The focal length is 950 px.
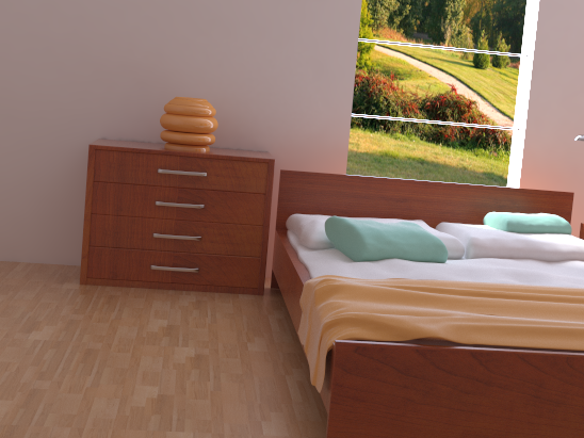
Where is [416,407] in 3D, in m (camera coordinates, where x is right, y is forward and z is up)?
(0.33, 2.52, -0.50)

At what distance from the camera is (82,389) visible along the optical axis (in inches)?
112

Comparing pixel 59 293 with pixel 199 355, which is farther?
pixel 59 293

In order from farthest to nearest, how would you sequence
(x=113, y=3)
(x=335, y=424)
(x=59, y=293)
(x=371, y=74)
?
1. (x=371, y=74)
2. (x=113, y=3)
3. (x=59, y=293)
4. (x=335, y=424)

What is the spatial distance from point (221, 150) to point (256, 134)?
241mm

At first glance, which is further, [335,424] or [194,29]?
[194,29]

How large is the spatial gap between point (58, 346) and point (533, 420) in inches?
63.2

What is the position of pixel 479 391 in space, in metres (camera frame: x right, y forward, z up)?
(0.50, 2.53, -0.46)

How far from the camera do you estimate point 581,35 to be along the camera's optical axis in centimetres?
468

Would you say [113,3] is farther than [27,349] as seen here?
Yes

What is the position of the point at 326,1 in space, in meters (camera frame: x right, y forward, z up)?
(0.17, 4.53, 1.05)

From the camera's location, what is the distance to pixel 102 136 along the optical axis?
4.52 metres

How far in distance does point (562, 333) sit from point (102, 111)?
8.60ft

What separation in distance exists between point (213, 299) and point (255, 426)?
151 cm

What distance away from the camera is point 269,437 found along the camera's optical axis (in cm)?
258

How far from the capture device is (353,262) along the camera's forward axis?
351 centimetres

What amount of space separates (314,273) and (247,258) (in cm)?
95

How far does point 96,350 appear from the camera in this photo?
3250 mm

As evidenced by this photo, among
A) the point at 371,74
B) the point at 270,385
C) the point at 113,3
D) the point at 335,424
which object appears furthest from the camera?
the point at 371,74

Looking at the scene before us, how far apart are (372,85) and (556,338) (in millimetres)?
4270

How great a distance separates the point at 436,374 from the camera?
251cm

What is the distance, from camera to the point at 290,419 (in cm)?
273

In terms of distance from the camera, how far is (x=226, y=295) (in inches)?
167
